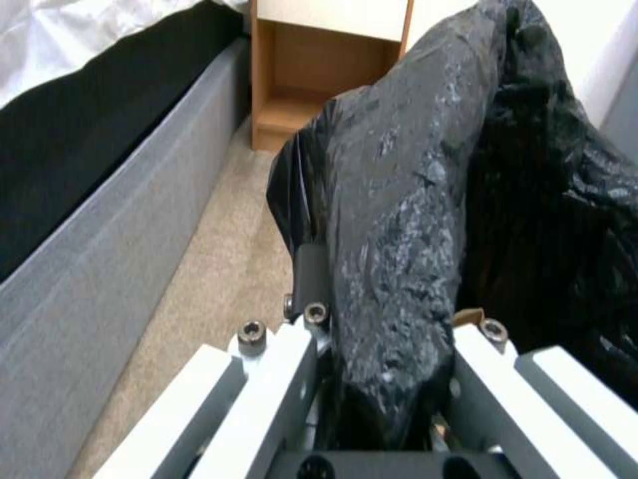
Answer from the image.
whats closer to the camera the surface at (133,96) or the surface at (87,270)
=> surface at (87,270)
What distance is the surface at (191,25) from the camera at? Report lengths in mm. Roughly is fine. Number only.
=> 682
Work out how far the surface at (314,58) is from the camera's viewpoint. Report lengths in mm. Roughly is fine. Number only.
=> 1149
How far does the surface at (16,322) lie from the point of view of this shot? Report lengths in mm. Roughly is fine. Number only.
=> 298
Estimate the distance from the camera to the surface at (319,73). Report lengths in mm. Roughly is fine. Number only.
=> 1169
Tell me the distance from the viewpoint to the surface at (333,52). Report lengths in mm. Roughly is fine. Number only.
=> 1135
Roughly how far is the surface at (319,73) from the surface at (333,52) in the actual scene? Report lengths in mm. Roughly is fine. Number only.
=> 74
